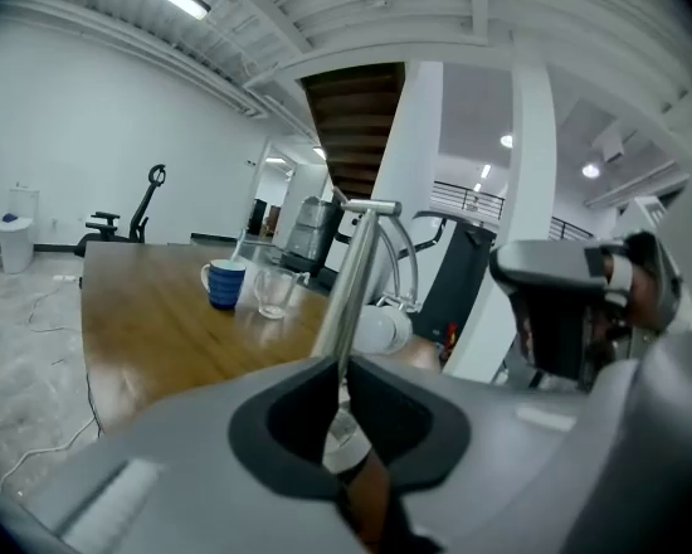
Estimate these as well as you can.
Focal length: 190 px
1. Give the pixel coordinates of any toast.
can't see any toast
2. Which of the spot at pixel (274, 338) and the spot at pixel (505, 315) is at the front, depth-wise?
the spot at pixel (274, 338)
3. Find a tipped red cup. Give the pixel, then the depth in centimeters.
not in frame
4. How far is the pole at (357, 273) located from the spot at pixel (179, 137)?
about 297.6 cm
